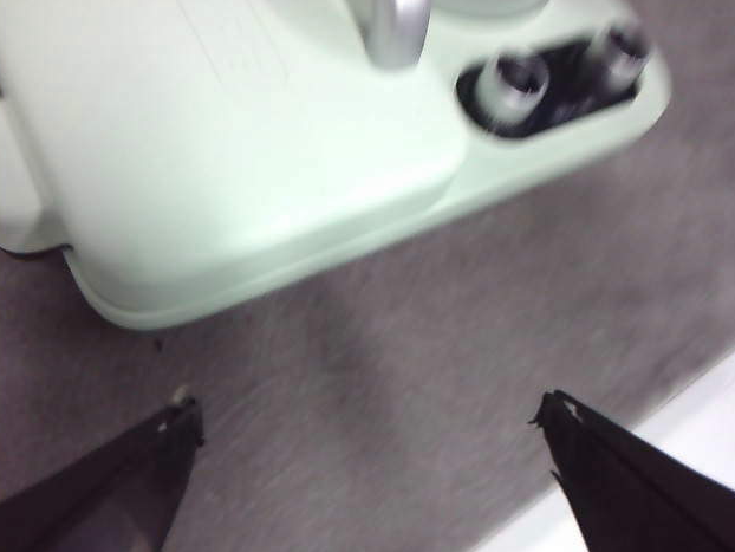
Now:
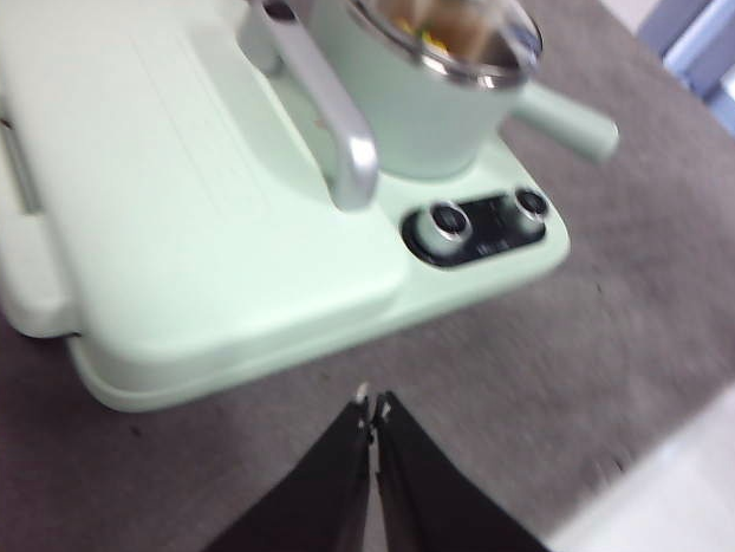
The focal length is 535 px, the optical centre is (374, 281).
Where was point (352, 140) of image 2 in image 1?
out of view
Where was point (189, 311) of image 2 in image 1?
[192, 218]
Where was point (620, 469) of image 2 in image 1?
[697, 369]
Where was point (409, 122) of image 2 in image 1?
out of view
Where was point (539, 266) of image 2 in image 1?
[628, 133]
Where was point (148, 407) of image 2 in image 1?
[162, 326]
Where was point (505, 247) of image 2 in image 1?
[589, 108]
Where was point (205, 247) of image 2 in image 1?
[206, 132]
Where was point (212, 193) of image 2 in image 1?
[211, 55]
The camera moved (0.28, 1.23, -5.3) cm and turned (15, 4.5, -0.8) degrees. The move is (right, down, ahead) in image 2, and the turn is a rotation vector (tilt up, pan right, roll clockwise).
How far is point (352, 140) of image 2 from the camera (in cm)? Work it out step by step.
Same point in image 1: out of view, so can't triangulate
Estimated depth ≈ 27.6 cm
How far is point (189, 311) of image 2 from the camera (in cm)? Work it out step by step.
Same point in image 1: (192, 218)
Lens distortion: small
Without the rotation = (192, 218) rotated by (-15, -4.5, 0.8) degrees = (143, 356)
Disparity in x = 143 − 189 = -46 px
Pixels from centre = 143 − 374 = -231 px
Depth = (focal length × move right − pixels from centre × move ahead) ÷ disparity = (535 × 0.28 − (-231) × (-5.3)) ÷ (-46) = (149.8 − 1224.3) ÷ (-46) = -1074.5 ÷ (-46) = 23.4 cm
